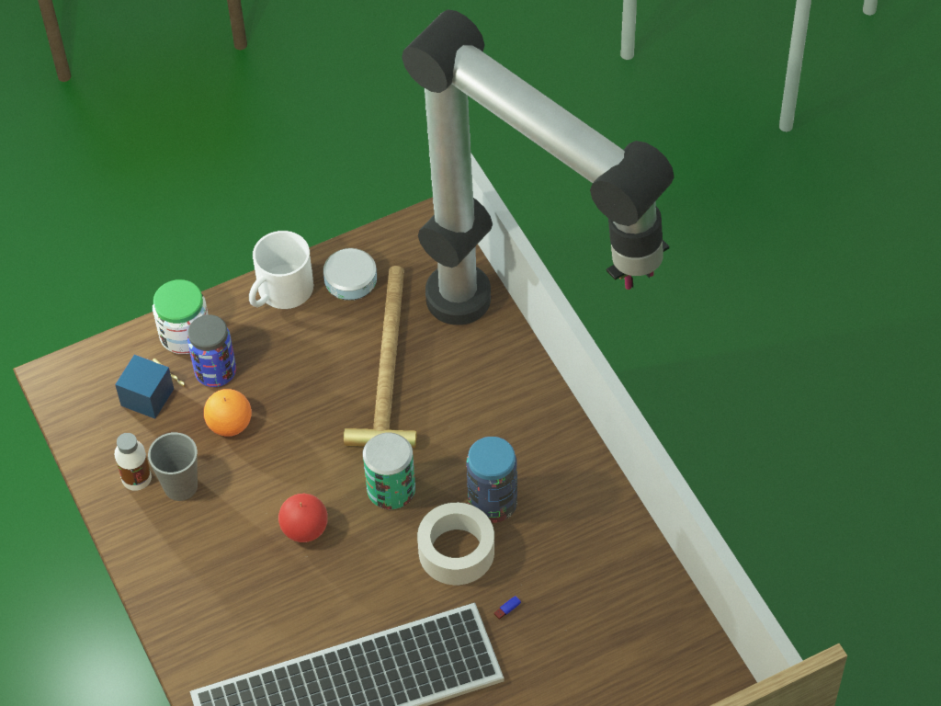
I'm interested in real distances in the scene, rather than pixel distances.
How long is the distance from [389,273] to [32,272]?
1.142m

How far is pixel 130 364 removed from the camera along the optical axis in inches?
139.46

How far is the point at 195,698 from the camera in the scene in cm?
327.1

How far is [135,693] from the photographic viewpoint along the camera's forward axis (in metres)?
4.022

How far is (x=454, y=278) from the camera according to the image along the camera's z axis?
3576 mm

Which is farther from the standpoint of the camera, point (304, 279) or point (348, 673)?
point (304, 279)

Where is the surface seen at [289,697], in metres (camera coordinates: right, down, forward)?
(-0.260, 0.494, 3.265)

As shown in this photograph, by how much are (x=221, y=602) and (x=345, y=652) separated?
210mm

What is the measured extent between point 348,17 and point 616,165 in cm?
194.2

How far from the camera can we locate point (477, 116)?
475.2cm

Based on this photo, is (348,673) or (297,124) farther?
(297,124)

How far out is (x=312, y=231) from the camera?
15.065 feet

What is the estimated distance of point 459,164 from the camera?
10.980ft

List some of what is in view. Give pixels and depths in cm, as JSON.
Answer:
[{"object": "jar", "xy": [211, 350], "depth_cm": 350.8}, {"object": "plug", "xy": [507, 607], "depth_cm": 334.8}]

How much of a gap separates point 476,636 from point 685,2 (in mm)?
2039

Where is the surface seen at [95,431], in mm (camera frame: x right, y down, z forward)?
(-585, 123, 3547)

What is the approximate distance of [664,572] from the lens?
11.107ft

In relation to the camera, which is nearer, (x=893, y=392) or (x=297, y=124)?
(x=893, y=392)
